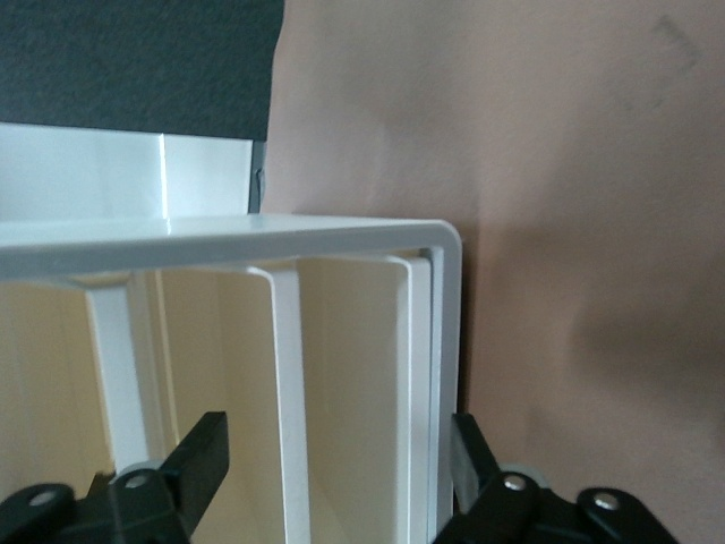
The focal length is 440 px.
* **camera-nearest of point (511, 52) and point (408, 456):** point (511, 52)
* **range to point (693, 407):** 13 cm
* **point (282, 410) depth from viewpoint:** 19 cm
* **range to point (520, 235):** 19 cm
